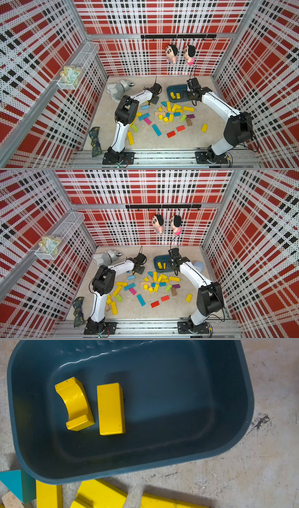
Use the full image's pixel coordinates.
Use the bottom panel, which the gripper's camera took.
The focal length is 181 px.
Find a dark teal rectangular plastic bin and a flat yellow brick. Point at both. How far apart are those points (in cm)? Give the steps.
Dark teal rectangular plastic bin: at (172, 392), depth ≈ 23.8 cm
Flat yellow brick: at (110, 409), depth ≈ 21.9 cm
Offset across the image ≈ 8.3 cm
Depth offset = 23.8 − 21.9 = 1.9 cm
Total distance = √(offset across the image² + depth offset²) = √(8.3² + 1.9²) = 8.5 cm
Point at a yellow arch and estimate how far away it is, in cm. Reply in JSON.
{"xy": [74, 403], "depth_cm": 23.6}
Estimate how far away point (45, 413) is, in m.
0.251
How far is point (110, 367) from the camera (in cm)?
25.2
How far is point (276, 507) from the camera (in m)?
0.215
